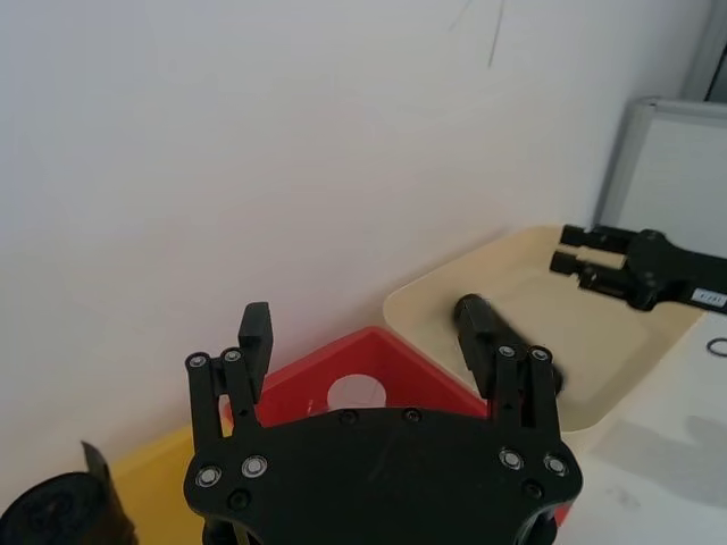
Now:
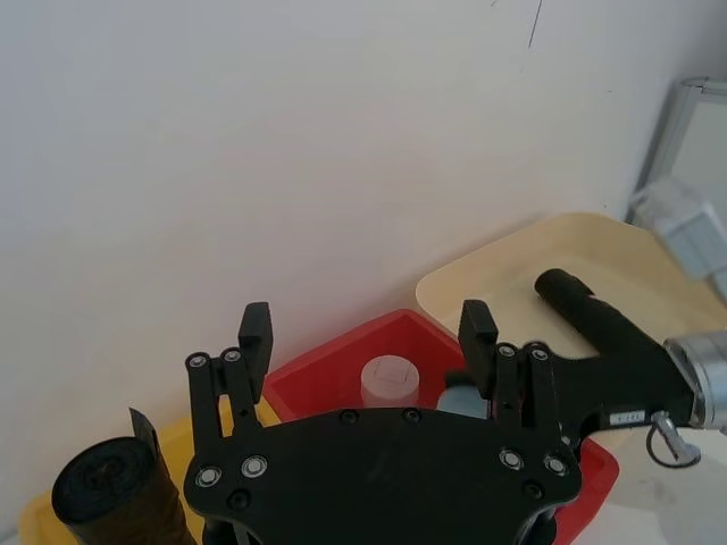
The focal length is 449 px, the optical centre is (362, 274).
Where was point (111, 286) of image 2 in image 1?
[67, 313]
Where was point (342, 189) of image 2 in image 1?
[306, 209]
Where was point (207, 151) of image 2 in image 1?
[165, 174]
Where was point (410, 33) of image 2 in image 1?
[370, 56]
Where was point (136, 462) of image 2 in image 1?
[87, 498]
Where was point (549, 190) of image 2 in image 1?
[513, 205]
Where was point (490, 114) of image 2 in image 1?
[452, 133]
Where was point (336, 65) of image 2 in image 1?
[296, 88]
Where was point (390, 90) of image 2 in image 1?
[351, 111]
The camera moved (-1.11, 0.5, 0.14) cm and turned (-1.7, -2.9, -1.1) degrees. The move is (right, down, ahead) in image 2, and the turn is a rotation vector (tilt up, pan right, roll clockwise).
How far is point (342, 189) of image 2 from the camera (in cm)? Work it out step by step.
Match in image 1: (306, 209)
Lens distortion: small
Corrected for the turn = (306, 209) rotated by (1.7, 2.9, 1.1) degrees = (330, 195)
Parallax in x = 330 - 342 = -12 px
Pixels from centre = 330 - 362 = -32 px
Depth = (focal length * move right - pixels from centre * move ahead) / parallax = (449 * (-1.11) - (-32) * 0.14) / (-12) = (-498.39 - (-4.48)) / (-12) = -493.91 / (-12) = 41.2 cm
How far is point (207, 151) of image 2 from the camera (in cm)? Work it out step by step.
Match in image 1: (165, 174)
Lens distortion: small
Corrected for the turn = (165, 174) rotated by (1.7, 2.9, 1.1) degrees = (192, 159)
Parallax in x = 192 - 207 = -15 px
Pixels from centre = 192 - 362 = -170 px
Depth = (focal length * move right - pixels from centre * move ahead) / parallax = (449 * (-1.11) - (-170) * 0.14) / (-15) = (-498.39 - (-23.8)) / (-15) = -474.59 / (-15) = 31.6 cm
